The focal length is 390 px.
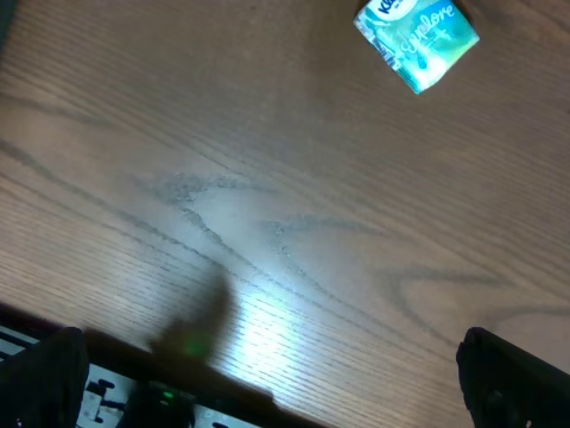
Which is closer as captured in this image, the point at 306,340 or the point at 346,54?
the point at 346,54

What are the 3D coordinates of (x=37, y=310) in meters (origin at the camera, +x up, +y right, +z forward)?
(-0.094, -0.241, 0.361)

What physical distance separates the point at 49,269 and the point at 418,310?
34.5 centimetres

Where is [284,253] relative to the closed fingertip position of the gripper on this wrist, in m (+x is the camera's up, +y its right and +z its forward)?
(-0.002, 0.004, 0.250)

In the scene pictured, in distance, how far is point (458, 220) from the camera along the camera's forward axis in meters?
0.338

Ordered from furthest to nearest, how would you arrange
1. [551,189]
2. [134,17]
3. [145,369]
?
[145,369], [551,189], [134,17]

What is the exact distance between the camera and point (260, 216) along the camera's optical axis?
338 mm

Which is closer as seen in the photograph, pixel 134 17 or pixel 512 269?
pixel 134 17

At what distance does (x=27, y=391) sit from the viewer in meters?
0.074

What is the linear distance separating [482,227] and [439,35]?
164 mm

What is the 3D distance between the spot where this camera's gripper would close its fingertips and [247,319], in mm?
273

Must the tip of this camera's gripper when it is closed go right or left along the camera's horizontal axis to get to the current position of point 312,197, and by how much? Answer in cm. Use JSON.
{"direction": "right", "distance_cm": 2.9}

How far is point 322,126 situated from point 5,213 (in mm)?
298

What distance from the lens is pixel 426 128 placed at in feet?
1.056

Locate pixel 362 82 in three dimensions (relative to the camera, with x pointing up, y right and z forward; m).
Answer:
(0.106, 0.063, 0.314)

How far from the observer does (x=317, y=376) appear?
0.371 meters

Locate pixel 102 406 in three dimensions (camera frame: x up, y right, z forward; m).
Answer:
(-0.175, -0.166, 0.341)

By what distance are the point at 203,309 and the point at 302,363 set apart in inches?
4.21

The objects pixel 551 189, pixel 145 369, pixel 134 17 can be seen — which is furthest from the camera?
pixel 145 369

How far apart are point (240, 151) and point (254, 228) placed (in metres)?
0.068

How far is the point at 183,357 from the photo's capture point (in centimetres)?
36.8

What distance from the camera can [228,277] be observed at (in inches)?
13.80

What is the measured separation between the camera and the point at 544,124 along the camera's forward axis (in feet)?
1.050

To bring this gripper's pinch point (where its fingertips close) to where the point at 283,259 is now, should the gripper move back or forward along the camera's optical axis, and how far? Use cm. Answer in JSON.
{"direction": "forward", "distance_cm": 25.1}

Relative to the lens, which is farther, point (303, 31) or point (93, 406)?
point (93, 406)

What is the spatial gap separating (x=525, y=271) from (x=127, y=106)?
1.226 feet

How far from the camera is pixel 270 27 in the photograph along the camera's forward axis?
0.306m
